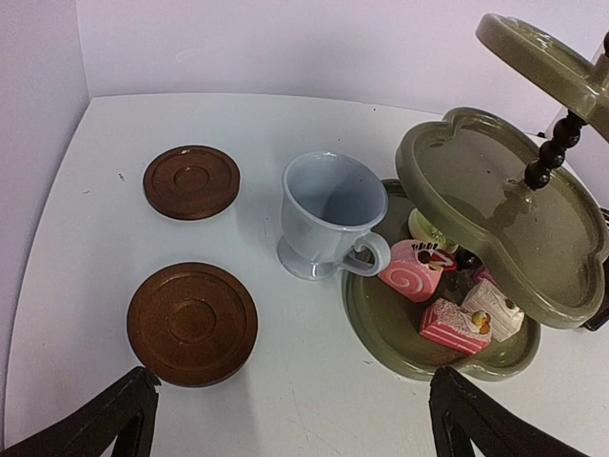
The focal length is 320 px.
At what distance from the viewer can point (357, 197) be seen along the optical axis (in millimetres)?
285

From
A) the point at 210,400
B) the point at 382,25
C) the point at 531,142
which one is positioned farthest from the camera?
the point at 382,25

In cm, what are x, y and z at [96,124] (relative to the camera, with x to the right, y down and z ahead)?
(-28.7, -14.1, 39.1)

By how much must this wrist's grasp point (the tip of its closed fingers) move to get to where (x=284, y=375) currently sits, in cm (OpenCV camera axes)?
(-0.8, 7.2, 14.9)

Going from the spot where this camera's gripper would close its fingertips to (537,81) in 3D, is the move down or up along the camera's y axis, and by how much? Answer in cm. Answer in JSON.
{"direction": "up", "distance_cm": 12.4}

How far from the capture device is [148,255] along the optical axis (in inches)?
11.27

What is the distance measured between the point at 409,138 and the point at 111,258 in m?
0.29

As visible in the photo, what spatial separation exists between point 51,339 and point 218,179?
241mm

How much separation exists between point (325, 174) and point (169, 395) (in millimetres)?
230

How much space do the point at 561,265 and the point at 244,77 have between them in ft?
1.65

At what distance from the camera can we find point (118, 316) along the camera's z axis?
0.795 ft

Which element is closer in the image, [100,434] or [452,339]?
[100,434]

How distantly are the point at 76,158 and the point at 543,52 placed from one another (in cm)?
46.8

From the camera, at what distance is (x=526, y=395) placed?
0.830 feet

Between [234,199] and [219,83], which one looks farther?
[219,83]

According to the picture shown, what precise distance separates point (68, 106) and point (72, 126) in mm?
34

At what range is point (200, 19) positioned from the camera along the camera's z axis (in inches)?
15.73

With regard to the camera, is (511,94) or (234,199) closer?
(234,199)

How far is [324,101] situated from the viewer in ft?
1.74

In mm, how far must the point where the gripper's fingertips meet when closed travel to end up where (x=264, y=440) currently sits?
160

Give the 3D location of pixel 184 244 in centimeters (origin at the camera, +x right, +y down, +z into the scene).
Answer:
(-10.8, 2.2, 30.3)

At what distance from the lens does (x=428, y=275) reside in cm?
27.7

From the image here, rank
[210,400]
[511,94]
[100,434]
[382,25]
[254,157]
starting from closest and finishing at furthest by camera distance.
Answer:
[100,434] < [210,400] < [254,157] < [382,25] < [511,94]

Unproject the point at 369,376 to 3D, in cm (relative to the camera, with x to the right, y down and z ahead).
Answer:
(6.4, 13.3, 25.3)

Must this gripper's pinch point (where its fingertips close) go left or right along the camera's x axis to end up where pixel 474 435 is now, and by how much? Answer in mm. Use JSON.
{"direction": "right", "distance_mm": 47}

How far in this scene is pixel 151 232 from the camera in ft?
0.99

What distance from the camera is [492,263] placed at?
7.26 inches
